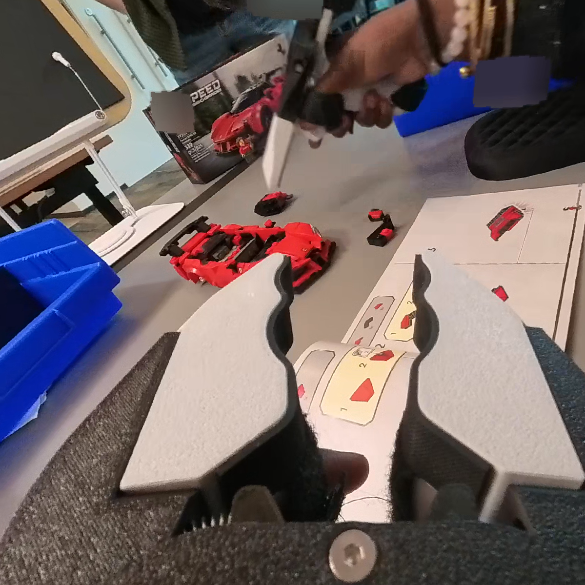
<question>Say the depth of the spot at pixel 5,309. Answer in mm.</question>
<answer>484</answer>
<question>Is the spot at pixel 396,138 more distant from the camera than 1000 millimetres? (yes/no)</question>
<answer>No.</answer>
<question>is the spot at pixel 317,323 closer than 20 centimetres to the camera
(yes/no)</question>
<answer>No.</answer>
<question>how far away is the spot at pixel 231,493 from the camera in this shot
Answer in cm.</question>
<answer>6.8</answer>
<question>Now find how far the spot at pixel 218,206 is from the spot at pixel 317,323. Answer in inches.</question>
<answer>14.3</answer>
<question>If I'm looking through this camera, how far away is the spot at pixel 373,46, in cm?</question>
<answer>28.0</answer>
